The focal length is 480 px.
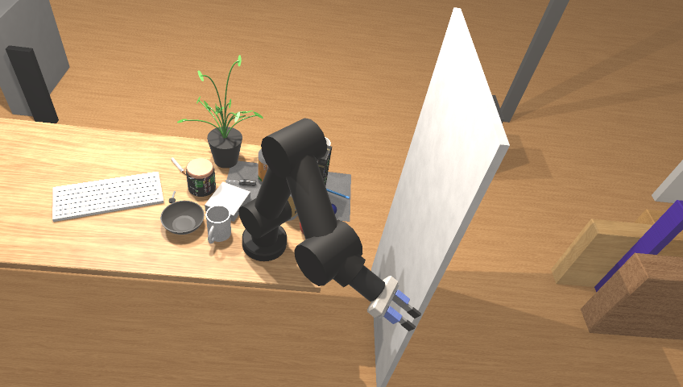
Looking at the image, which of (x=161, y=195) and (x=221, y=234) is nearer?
(x=221, y=234)

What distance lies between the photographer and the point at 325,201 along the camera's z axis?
1.01 metres

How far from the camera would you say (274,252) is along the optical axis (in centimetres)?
136.2

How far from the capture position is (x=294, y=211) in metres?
1.47

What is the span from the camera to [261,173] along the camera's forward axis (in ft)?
5.06

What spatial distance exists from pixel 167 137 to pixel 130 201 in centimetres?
32.5

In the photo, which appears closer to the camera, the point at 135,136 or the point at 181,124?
the point at 135,136

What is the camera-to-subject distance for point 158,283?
2073 mm

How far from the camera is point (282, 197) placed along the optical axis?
117.5 centimetres

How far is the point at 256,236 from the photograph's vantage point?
4.263 feet

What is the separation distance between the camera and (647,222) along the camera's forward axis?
2389 mm

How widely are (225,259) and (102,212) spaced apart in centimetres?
39.8

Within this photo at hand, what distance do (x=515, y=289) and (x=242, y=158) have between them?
1467 mm

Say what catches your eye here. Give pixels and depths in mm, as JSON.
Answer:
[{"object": "box", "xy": [229, 198], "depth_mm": 1479}, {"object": "jar", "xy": [200, 177], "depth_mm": 1448}, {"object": "bowl", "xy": [182, 217], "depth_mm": 1440}, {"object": "keyboard", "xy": [105, 196], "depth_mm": 1439}]

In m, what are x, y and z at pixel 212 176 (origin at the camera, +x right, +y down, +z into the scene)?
(-0.398, -0.051, 1.475)

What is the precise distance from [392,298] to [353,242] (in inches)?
6.04

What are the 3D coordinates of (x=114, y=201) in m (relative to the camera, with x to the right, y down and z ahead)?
(-0.678, 0.023, 1.434)

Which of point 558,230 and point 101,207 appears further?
point 558,230
